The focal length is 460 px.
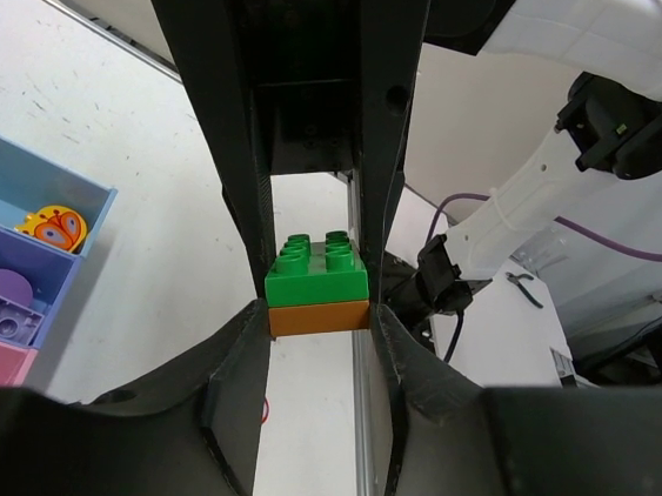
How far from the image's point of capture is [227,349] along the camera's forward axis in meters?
0.101

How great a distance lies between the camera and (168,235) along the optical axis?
0.484m

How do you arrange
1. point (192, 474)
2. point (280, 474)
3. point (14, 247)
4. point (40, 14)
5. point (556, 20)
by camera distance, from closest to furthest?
point (192, 474) < point (556, 20) < point (14, 247) < point (280, 474) < point (40, 14)

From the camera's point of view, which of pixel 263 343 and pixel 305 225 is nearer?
pixel 263 343

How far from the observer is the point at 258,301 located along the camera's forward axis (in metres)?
0.144

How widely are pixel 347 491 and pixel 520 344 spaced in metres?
0.535

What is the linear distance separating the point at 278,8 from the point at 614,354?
252.4 centimetres

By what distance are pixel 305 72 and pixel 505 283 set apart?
35.30 inches

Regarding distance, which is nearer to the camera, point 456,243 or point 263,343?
point 263,343

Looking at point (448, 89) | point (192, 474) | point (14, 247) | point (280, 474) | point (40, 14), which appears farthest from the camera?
point (448, 89)

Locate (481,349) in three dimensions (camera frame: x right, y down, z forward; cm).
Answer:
(25.1, 17.0, 76.0)

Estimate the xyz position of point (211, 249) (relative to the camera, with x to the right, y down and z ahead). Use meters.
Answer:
(-0.132, 0.002, 0.510)

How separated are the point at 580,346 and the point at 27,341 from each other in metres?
2.856

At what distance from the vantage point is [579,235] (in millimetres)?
1022

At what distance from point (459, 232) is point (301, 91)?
40.1 centimetres

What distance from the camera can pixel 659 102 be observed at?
33.9 cm

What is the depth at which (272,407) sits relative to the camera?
0.452 m

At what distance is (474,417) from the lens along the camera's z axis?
41 millimetres

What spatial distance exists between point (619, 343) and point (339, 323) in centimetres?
272.8

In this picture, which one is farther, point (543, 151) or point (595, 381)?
point (595, 381)

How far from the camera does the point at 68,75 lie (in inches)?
20.26

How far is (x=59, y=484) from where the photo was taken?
43mm

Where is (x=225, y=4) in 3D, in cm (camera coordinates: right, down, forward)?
(-2.9, -6.7, 12.9)
